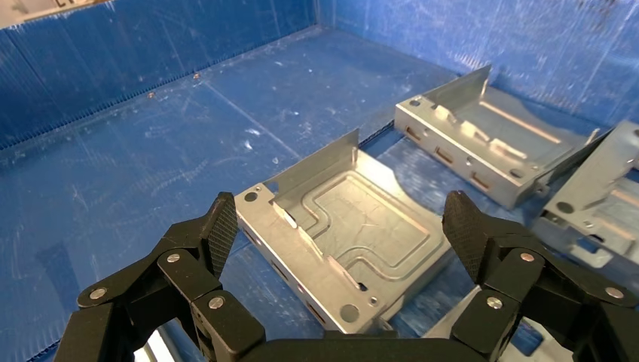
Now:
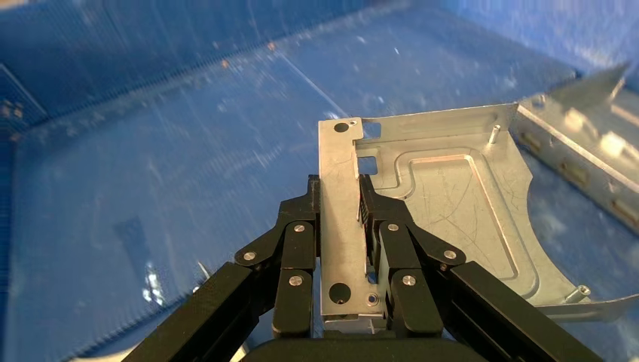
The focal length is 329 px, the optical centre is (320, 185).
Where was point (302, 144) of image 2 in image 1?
[224, 158]
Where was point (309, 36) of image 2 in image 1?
[231, 64]
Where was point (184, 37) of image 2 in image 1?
[107, 73]
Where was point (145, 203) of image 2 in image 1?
[71, 229]
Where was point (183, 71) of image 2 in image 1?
[109, 105]
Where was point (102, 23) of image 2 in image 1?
[17, 63]
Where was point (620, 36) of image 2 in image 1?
[482, 45]
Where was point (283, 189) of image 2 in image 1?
[204, 201]
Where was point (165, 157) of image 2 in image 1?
[91, 185]
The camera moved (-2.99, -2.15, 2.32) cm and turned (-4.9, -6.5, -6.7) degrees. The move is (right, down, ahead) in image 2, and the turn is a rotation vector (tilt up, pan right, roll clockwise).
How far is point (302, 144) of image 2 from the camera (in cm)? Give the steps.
In image 1: (224, 158)
Lens distortion: small
With the camera's turn undone = (224, 158) rotated by (4.9, 6.5, 6.7) degrees = (268, 122)
Parallax in x = 268 − 302 = -34 px
Pixels from centre = 268 − 320 = -52 px
Depth = (focal length × move right − pixels from centre × move ahead) ÷ parallax = (329 × (-2.99) − (-52) × 2.32) ÷ (-34) = (-983.71 − (-120.64)) ÷ (-34) = -863.07 ÷ (-34) = 25.4 cm
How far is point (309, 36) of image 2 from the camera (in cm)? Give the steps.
In image 1: (231, 64)
Lens distortion: small
With the camera's turn undone = (231, 64) rotated by (4.9, 6.5, 6.7) degrees = (284, 26)
Parallax in x = 284 − 309 = -25 px
Pixels from centre = 284 − 320 = -36 px
Depth = (focal length × move right − pixels from centre × move ahead) ÷ parallax = (329 × (-2.99) − (-36) × 2.32) ÷ (-25) = (-983.71 − (-83.52)) ÷ (-25) = -900.19 ÷ (-25) = 36.0 cm
